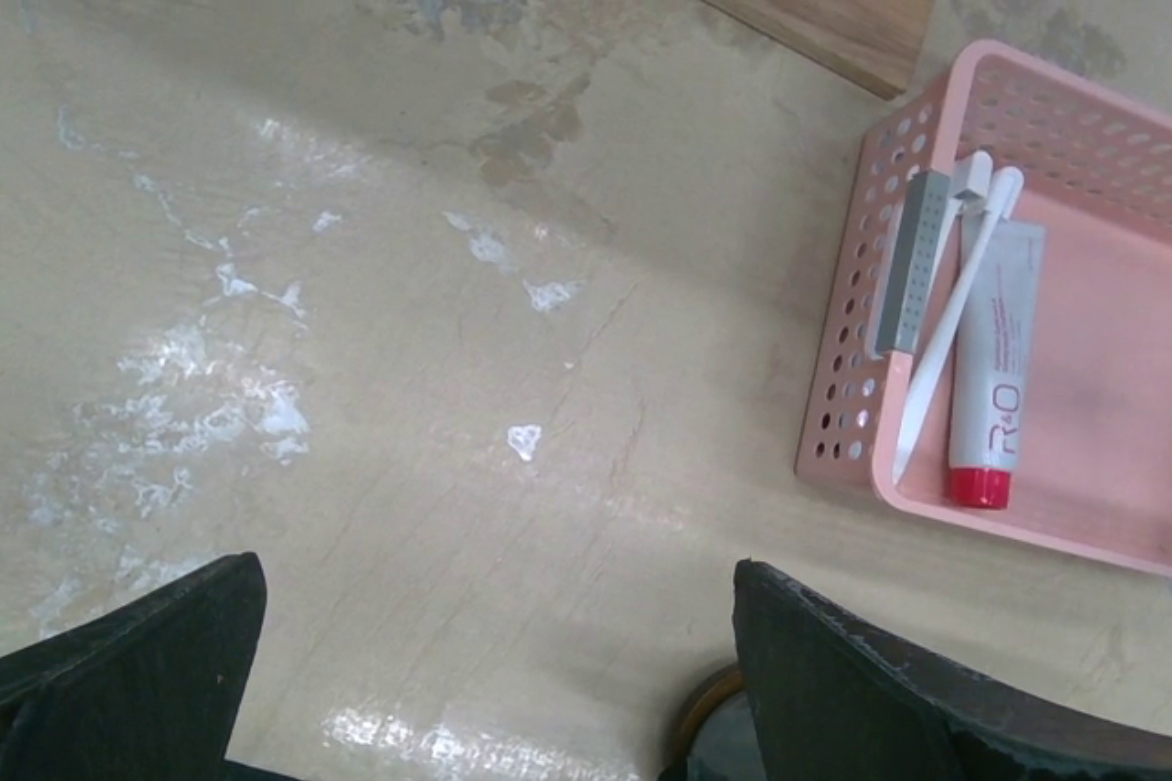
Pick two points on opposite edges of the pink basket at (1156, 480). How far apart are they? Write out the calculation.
Real size: about 23.2 cm
Edge pixels: (1044, 544), (1136, 105)
Apparent size = sqrt((1136 - 1044)^2 + (544 - 105)^2) = 449 px
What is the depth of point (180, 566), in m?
0.34
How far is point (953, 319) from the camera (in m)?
0.41
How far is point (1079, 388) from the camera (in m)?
0.46
